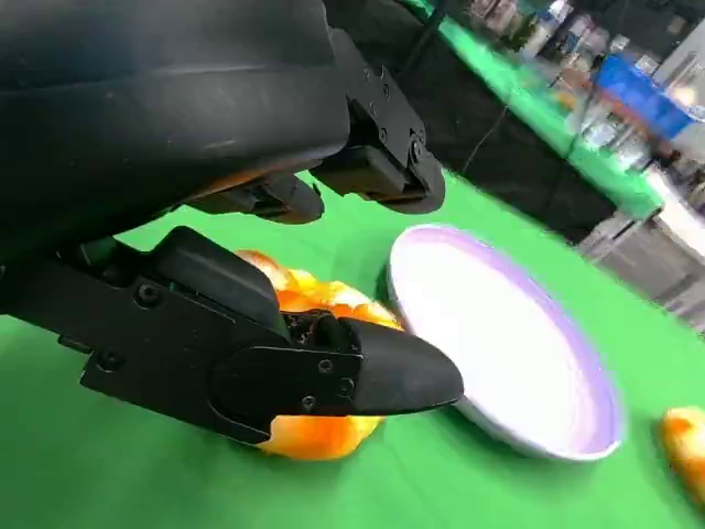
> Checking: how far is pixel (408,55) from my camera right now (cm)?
88 centimeters
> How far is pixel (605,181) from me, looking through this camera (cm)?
100 centimeters
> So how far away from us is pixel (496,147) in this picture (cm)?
99 centimeters
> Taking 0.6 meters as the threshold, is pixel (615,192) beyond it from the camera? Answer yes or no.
yes
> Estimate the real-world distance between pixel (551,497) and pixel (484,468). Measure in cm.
5 centimeters
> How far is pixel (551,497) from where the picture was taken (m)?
0.24 meters
